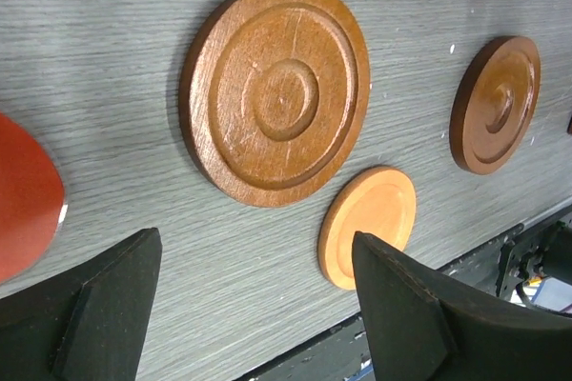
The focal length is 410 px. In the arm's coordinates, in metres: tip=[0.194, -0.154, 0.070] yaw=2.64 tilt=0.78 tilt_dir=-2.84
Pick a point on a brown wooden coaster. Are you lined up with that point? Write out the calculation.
Brown wooden coaster: at (499, 88)
Spot straight below the gripper: (183, 189)
Error right in the picture ≈ 0.260 m
Error up in the picture ≈ 0.033 m
Picture right, in the arm's axes = (cos(yaw), sin(yaw)) = (cos(2.64), sin(2.64)) = (-0.877, 0.481)
Picture up, in the arm's axes = (-sin(yaw), cos(yaw)) = (-0.481, -0.877)
Move = error right × picture right + error up × picture up = 0.260 × (-0.877, 0.481) + 0.033 × (-0.481, -0.877) = (-0.244, 0.096) m
Goal = tip + move = (0.194, -0.154) + (-0.244, 0.096) = (-0.050, -0.058) m
Distance to move = √((-0.244)² + 0.096²) = 0.262 m
Lined up (within 0.02 m)? 0.262 ≥ 0.02, so no
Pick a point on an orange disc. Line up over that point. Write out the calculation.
Orange disc: at (275, 78)
Spot straight below the gripper: (183, 189)
Error right in the picture ≈ 0.046 m
Error up in the picture ≈ 0.049 m
Picture right, in the arm's axes = (cos(yaw), sin(yaw)) = (cos(2.64), sin(2.64)) = (-0.877, 0.481)
Picture up, in the arm's axes = (-sin(yaw), cos(yaw)) = (-0.481, -0.877)
Move = error right × picture right + error up × picture up = 0.046 × (-0.877, 0.481) + 0.049 × (-0.481, -0.877) = (-0.064, -0.021) m
Goal = tip + move = (0.194, -0.154) + (-0.064, -0.021) = (0.130, -0.175) m
Distance to move = √((-0.064)² + (-0.021)²) = 0.067 m
Lined up already (within 0.02 m)? 0.067 ≥ 0.02, so no
